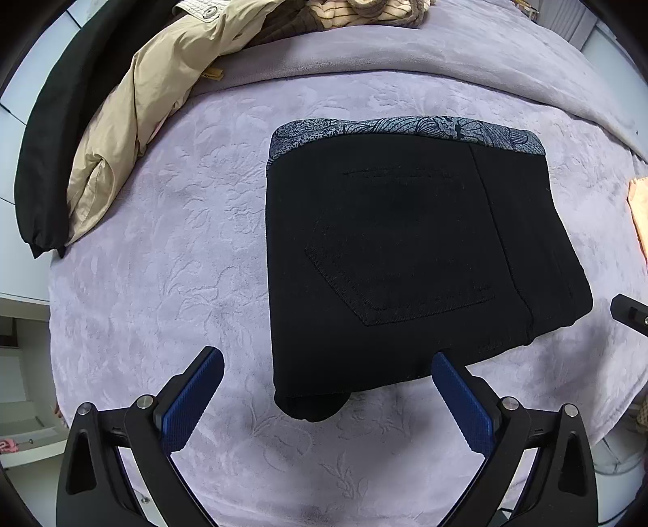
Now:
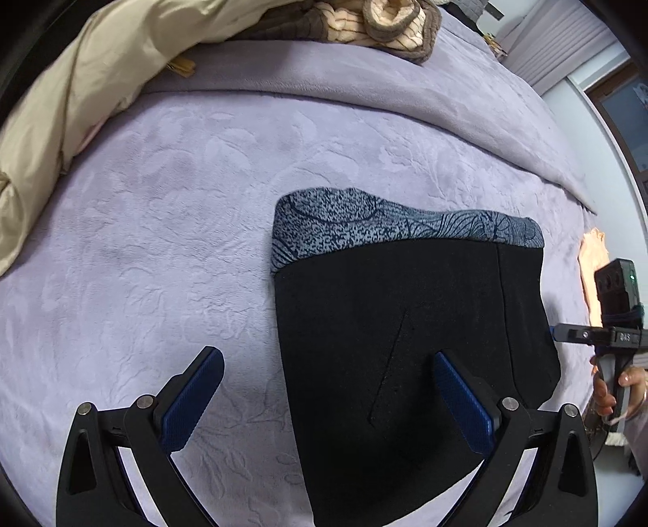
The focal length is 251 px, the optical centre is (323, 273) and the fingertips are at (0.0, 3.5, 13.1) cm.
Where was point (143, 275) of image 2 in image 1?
[197, 203]
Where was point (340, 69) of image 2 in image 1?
[330, 47]
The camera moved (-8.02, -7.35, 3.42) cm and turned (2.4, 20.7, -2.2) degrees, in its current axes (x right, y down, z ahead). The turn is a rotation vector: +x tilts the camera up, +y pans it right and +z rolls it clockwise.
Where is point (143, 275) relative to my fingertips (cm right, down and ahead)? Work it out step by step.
In image 1: (197, 203)
Lens distortion: too large to triangulate
Depth by eye ≈ 13.7 cm
Right of the camera ≈ -12.2 cm
Down from the camera ≈ 0.2 cm
From the fingertips = (right, down, depth) - fingertips = (-12.2, 0.2, 13.7) - (0.0, 3.5, 13.1) = (-12.2, -3.3, 0.6) cm
Between the fingers? no
